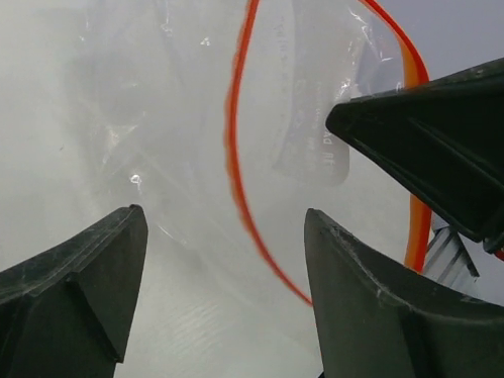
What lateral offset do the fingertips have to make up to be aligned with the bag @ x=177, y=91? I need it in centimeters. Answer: Left 6.1 cm
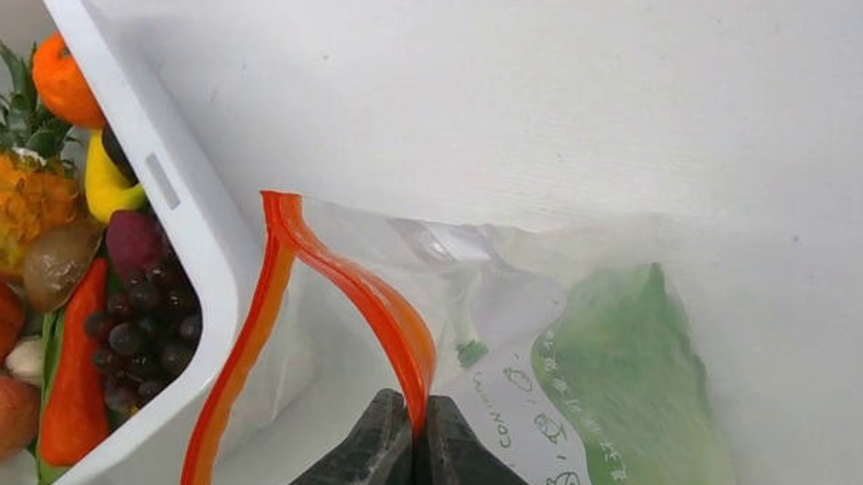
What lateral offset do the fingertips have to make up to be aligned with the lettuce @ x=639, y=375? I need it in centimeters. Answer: Right 12.0 cm
